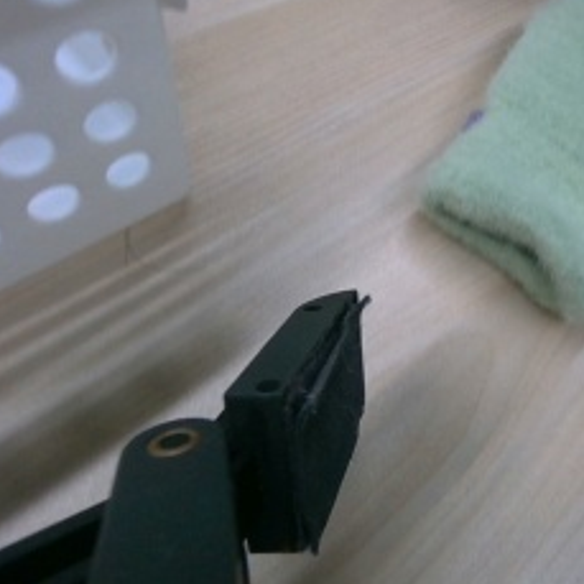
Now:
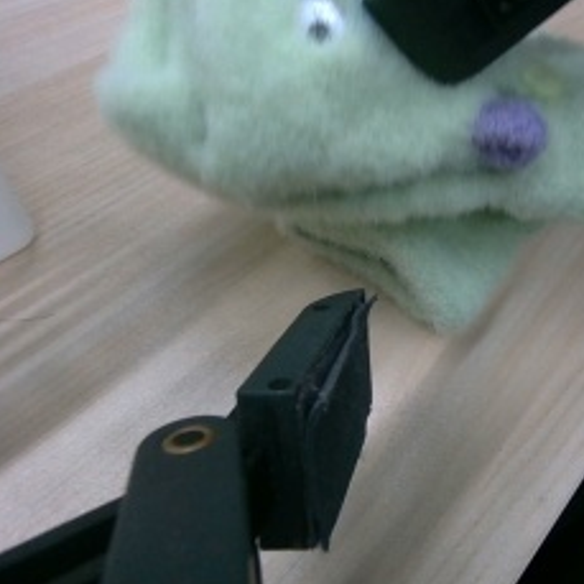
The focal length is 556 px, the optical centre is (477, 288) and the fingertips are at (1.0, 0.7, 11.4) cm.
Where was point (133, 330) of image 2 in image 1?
[278, 289]
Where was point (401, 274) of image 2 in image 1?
[544, 260]
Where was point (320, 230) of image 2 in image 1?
[463, 211]
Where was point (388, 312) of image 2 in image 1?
[513, 298]
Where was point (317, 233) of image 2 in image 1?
[460, 213]
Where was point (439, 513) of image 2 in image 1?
[562, 492]
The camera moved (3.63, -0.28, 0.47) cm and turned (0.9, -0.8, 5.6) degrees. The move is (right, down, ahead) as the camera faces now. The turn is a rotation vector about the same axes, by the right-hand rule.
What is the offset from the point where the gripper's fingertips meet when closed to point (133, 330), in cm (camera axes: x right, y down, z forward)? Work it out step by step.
Match in image 1: (278, 289)
Lens distortion: small
Without the rotation = (278, 289) rotated by (-0.9, 0.8, -5.6) degrees = (288, 317)
Shift in x = 288 - 133 = 155 px
Pixels from centre = 288 - 477 = -189 px
Depth = (focal length * move right - pixels from centre * move ahead) / shift = (556 * 3.63 - (-189) * 0.47) / 155 = (2018.28 - (-88.83)) / 155 = 2107.11 / 155 = 13.6 cm
Right of the camera = (x - centre x) * depth / focal length = (133 - 477) * 13.6 / 556 = -8.4 cm
Down from the camera = (y - centre y) * depth / focal length = (330 - 288) * 13.6 / 556 = 1.0 cm
From the fingertips = (right, down, depth) - fingertips = (-8.4, 1.0, 13.6) - (1.0, 0.7, 11.4) = (-9.4, 0.3, 2.2) cm
Is that point where the fingertips would close? no
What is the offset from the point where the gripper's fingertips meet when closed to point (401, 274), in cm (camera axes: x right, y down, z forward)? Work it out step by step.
Match in image 1: (544, 260)
Lens distortion: small
Without the rotation = (544, 260) rotated by (-0.9, 0.8, -5.6) degrees = (549, 262)
Shift in x = 549 - 401 = 148 px
Pixels from centre = 549 - 477 = 72 px
Depth = (focal length * move right - pixels from centre * move ahead) / shift = (556 * 3.63 - 72 * 0.47) / 148 = (2018.28 - 33.84) / 148 = 1984.44 / 148 = 13.4 cm
Right of the camera = (x - centre x) * depth / focal length = (401 - 477) * 13.4 / 556 = -1.8 cm
Down from the camera = (y - centre y) * depth / focal length = (274 - 288) * 13.4 / 556 = -0.3 cm
From the fingertips = (right, down, depth) - fingertips = (-1.8, -0.3, 13.4) - (1.0, 0.7, 11.4) = (-2.8, -1.0, 2.0) cm
Is that point where the fingertips would close? no
